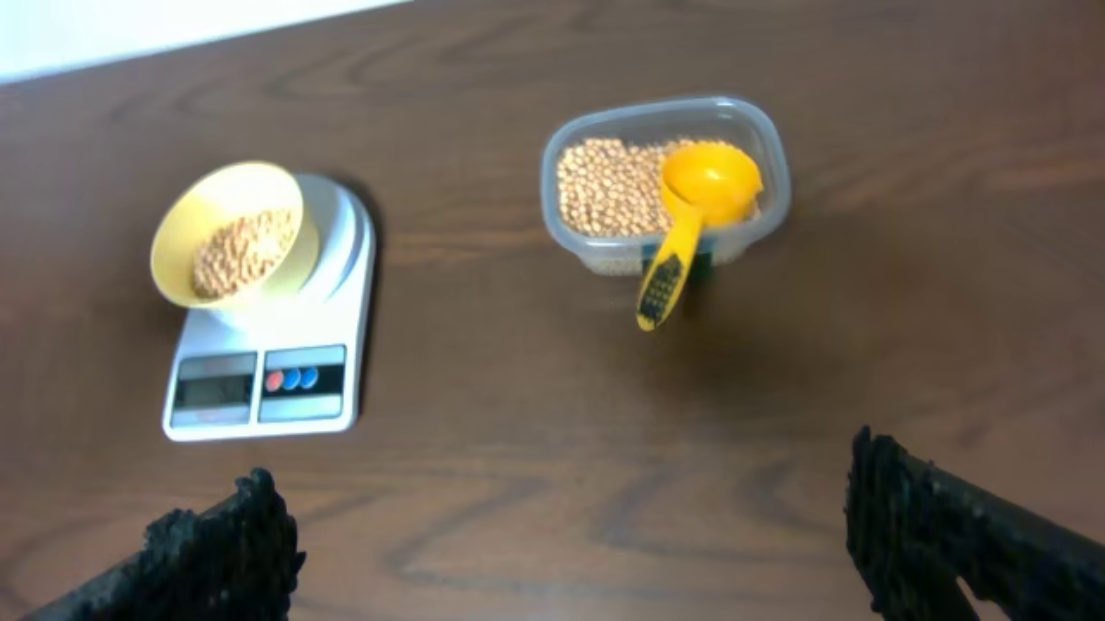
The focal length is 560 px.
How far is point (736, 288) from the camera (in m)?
0.40
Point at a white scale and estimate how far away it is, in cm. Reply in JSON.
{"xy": [266, 361], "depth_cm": 41.9}
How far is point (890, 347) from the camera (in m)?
0.37
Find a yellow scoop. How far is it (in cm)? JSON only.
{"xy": [712, 183], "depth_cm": 37.2}
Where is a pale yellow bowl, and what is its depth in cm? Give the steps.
Pixel: (247, 188)
Edges: (153, 245), (314, 225)
Size in the image = √((314 - 153)² + (245 - 225)²) = 162 px
Physical size ≈ 12.1 cm
Distance = focal length × physical size / size in the image = 560 × 12.1 / 162 = 41.8 cm
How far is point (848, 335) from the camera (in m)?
0.38
